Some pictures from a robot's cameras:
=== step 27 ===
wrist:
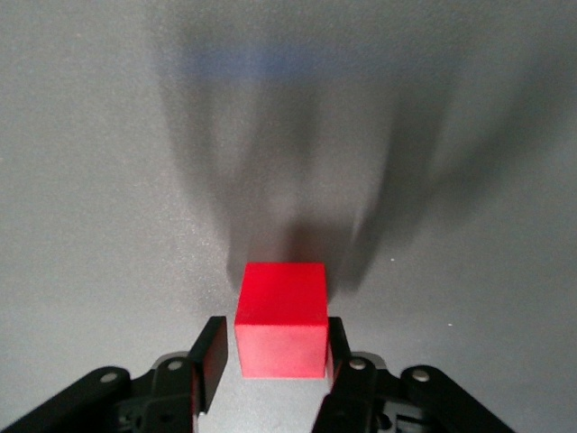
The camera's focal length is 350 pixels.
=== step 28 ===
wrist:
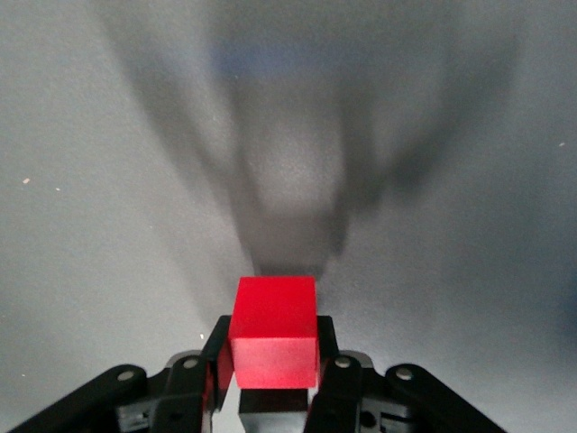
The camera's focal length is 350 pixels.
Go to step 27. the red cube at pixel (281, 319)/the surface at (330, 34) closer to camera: the surface at (330, 34)
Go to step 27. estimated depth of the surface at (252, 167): 133mm
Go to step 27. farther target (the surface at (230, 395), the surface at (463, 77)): the surface at (230, 395)
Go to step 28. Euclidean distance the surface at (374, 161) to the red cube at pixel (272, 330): 80mm
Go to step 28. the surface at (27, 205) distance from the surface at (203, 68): 106mm
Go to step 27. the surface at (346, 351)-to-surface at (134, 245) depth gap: 28mm
